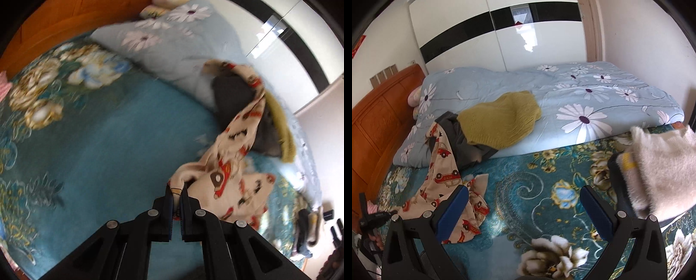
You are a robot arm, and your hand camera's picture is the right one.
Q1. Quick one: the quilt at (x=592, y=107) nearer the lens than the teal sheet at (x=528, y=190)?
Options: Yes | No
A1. No

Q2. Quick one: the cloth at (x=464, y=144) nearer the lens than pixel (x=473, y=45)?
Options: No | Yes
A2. Yes

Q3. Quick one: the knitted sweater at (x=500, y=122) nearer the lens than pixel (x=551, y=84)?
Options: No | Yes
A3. Yes

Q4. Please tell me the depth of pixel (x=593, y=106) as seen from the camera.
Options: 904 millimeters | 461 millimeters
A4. 461 millimeters

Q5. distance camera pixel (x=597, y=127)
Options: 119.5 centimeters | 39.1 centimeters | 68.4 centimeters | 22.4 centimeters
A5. 39.1 centimeters

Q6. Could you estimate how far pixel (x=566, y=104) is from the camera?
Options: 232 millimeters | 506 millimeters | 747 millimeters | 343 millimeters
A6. 506 millimeters

